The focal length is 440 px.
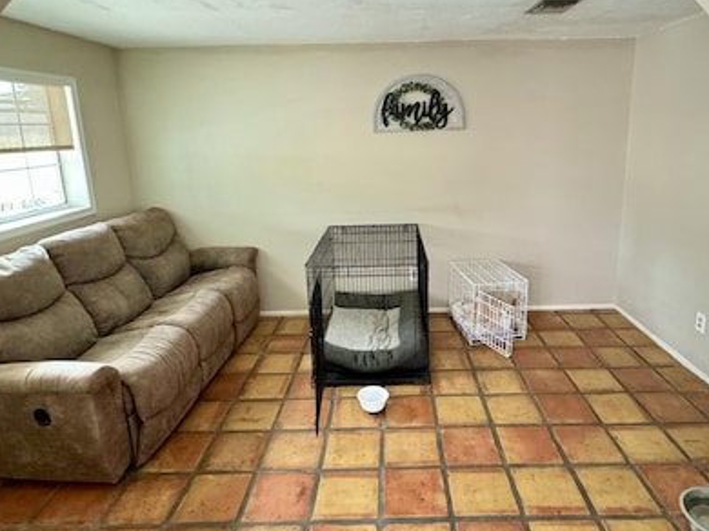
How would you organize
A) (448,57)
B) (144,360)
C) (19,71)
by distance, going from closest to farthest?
(144,360)
(19,71)
(448,57)

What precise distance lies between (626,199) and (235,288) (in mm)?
3036

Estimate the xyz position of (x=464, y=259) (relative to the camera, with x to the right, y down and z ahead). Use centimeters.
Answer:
(92, -8, 354)

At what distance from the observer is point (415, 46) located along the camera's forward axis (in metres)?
3.08

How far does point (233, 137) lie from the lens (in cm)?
338

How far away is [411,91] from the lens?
10.5 feet

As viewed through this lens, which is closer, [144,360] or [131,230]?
[144,360]

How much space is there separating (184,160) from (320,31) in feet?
4.87

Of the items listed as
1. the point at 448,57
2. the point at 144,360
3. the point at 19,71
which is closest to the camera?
the point at 144,360

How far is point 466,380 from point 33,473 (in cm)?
211

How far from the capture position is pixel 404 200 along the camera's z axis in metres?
3.43

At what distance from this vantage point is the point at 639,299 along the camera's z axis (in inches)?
125

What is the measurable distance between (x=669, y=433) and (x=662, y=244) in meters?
1.34

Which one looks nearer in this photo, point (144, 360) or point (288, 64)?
point (144, 360)

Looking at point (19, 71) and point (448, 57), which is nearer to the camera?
point (19, 71)

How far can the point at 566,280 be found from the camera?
11.5 ft

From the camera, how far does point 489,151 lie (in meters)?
3.27

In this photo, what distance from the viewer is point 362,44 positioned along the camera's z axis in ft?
10.1

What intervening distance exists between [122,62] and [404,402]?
10.3ft

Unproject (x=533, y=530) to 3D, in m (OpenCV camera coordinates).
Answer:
(0.68, 0.97, 1.69)

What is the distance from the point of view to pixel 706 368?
248 centimetres

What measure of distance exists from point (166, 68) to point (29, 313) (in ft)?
6.53

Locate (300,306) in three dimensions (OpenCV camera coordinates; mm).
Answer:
(-424, 309, 3751)
